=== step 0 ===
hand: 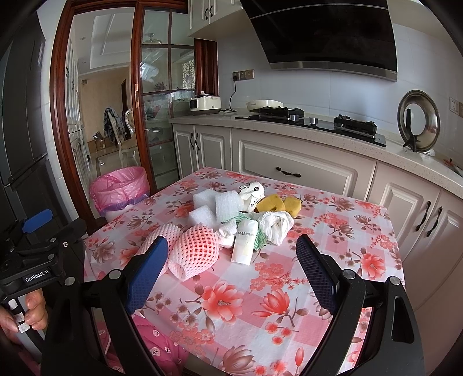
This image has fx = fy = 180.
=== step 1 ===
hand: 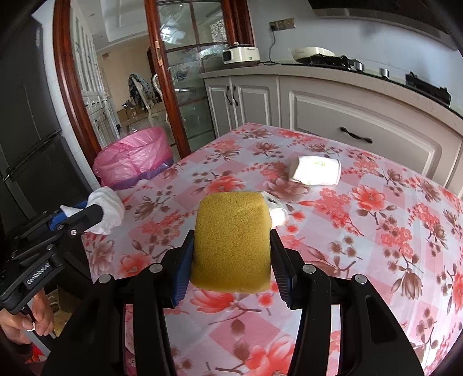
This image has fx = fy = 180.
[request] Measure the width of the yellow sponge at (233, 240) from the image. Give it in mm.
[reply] 45 mm
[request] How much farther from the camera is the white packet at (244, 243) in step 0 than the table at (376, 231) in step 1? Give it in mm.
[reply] 139 mm
